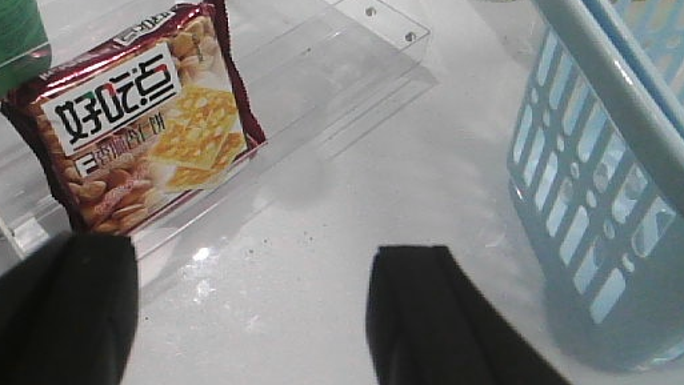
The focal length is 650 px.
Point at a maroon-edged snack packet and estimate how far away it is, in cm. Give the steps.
Pixel: (142, 123)
Endpoints: (45, 175), (236, 70)
Size in pixels = √((236 - 45)² + (175 - 70)²) = 218 px
Real size ≈ 13.5 cm
Depth = focal length · real size / size in pixels = 650 · 13.5 / 218 = 40.3 cm
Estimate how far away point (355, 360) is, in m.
0.378
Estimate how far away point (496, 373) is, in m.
0.082
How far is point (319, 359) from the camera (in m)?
0.379
